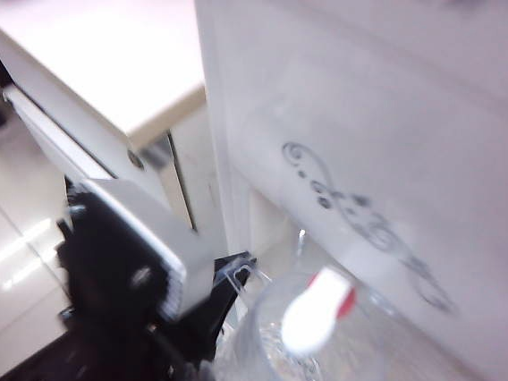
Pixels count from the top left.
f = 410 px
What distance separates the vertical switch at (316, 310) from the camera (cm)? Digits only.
18.5
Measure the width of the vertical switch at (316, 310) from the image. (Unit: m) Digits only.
0.021
